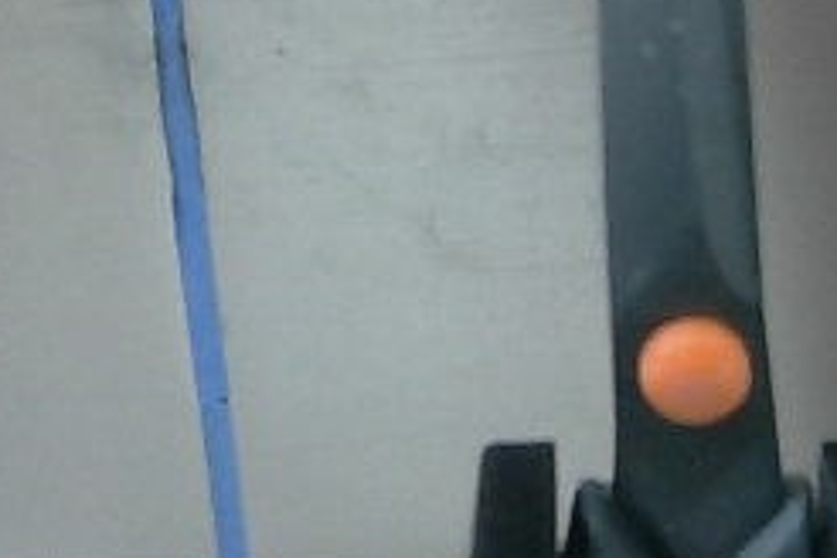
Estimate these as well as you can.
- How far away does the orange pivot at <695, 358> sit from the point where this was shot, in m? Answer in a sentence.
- The camera sees the orange pivot at <695, 358> at a depth of 0.143 metres.
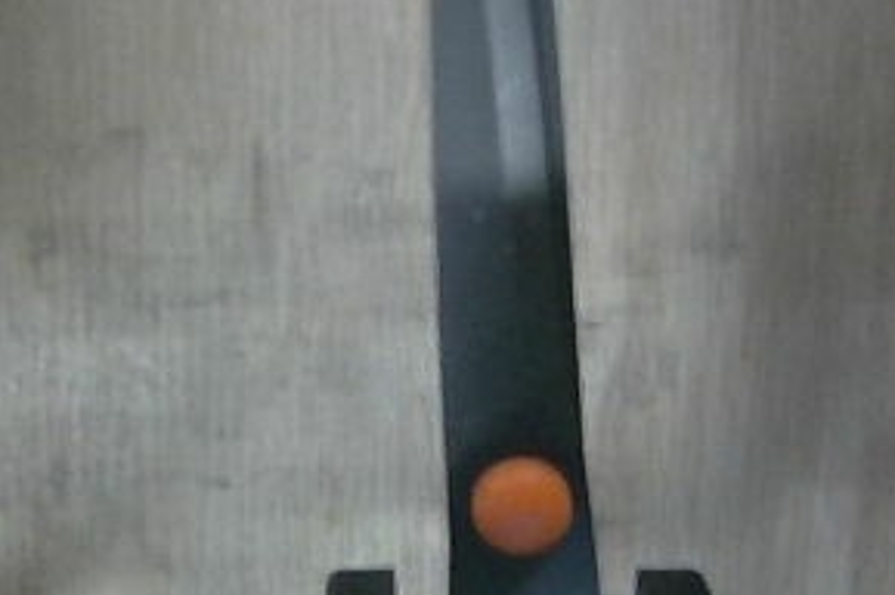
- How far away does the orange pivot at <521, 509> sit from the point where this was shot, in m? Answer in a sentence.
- The camera sees the orange pivot at <521, 509> at a depth of 0.141 metres.
